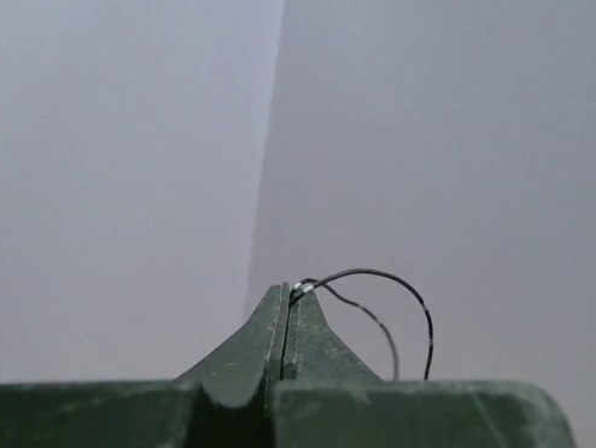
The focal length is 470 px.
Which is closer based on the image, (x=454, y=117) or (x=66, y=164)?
(x=66, y=164)

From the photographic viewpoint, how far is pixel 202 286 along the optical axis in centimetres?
66.2

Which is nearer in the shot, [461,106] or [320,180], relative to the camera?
[461,106]

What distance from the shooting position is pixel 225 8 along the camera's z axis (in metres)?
0.66

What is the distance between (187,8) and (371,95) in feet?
0.86

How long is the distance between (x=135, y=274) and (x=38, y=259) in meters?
0.12

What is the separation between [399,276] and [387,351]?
125 mm

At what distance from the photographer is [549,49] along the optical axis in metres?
0.55

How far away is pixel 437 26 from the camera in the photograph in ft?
1.96

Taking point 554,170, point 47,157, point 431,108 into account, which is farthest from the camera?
point 431,108

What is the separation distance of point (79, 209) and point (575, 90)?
0.57 meters

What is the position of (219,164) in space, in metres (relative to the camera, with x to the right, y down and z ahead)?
(-0.108, -0.082, 0.657)

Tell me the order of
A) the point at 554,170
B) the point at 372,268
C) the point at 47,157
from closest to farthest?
the point at 47,157 → the point at 554,170 → the point at 372,268

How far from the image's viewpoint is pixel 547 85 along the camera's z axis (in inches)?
22.01

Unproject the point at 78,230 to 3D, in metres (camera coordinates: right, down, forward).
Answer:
(-0.212, 0.007, 0.457)

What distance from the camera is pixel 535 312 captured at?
0.61 m

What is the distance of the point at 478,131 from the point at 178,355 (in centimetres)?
49.6

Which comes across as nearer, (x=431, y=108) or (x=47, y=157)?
(x=47, y=157)

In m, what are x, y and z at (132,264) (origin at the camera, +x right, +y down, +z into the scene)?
(-0.181, 0.044, 0.517)

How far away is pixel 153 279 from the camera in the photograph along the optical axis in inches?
21.91

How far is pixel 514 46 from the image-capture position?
1.859 feet

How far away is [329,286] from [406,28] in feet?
1.24

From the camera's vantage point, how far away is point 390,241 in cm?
67.1
